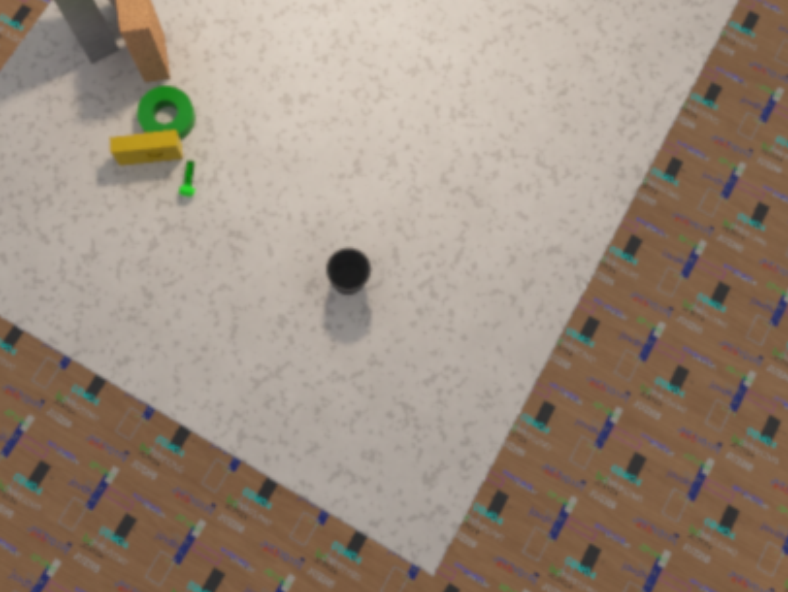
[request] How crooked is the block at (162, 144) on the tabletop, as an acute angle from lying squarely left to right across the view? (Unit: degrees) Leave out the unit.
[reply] 7
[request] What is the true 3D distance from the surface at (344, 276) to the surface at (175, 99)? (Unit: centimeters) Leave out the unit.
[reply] 31.5
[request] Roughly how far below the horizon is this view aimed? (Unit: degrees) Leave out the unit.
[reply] 76
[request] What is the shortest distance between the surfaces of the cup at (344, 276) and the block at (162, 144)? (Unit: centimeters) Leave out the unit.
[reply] 23.8
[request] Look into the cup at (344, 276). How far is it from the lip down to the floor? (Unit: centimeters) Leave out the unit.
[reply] 4.6
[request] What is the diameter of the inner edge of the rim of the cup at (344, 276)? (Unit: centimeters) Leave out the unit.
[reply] 4.8
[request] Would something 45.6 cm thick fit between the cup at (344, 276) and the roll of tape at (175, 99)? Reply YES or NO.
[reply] NO
